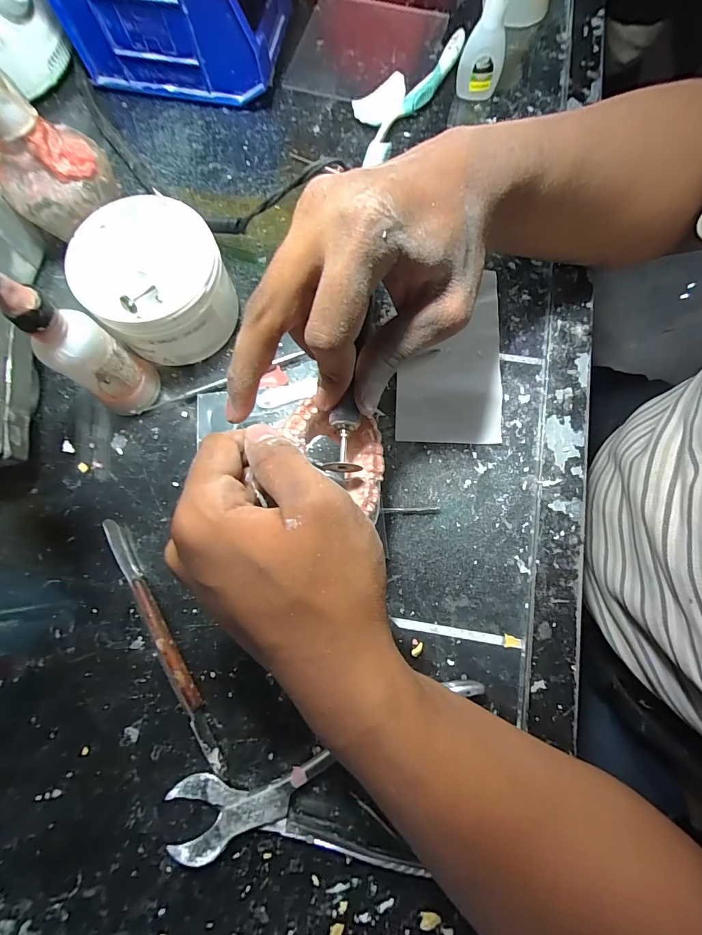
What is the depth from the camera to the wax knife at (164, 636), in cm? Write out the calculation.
Opposite edges: (108, 518), (224, 777)
True size across the view: about 18.1 cm
Size in pixels = sqrt((224 - 108)^2 + (777 - 518)^2) = 284 px
Focal length: about 380 px
Depth = focal length * true size / size in pixels = 380 * 18.1 / 284 = 24.2 cm
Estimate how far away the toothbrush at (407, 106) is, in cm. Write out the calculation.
Opposite edges: (464, 31), (363, 168)
True size across the view: about 15.0 cm
Size in pixels = sqrt((464 - 363)^2 + (168 - 31)^2) = 170 px
Depth = focal length * true size / size in pixels = 380 * 15.0 / 170 = 33.5 cm
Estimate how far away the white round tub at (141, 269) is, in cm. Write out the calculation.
Opposite edges: (66, 279), (231, 279)
True size across the view: about 11.7 cm
Size in pixels = 231 - 66 = 165 px
Depth = focal length * true size / size in pixels = 380 * 11.7 / 165 = 26.9 cm
